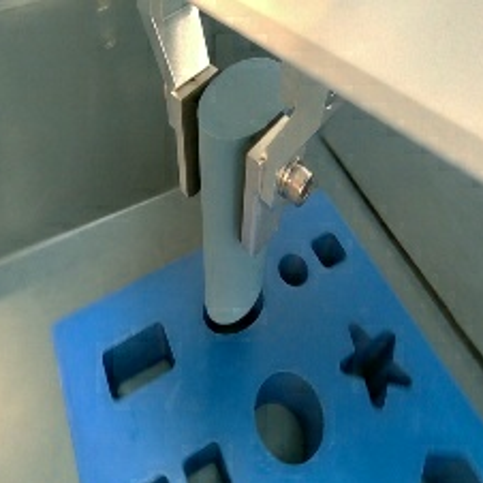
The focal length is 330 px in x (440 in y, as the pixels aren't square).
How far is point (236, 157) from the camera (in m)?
0.12
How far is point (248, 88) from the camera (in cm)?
12.6
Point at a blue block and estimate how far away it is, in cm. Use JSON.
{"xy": [364, 460], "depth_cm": 19.3}
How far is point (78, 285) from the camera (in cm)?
29.8
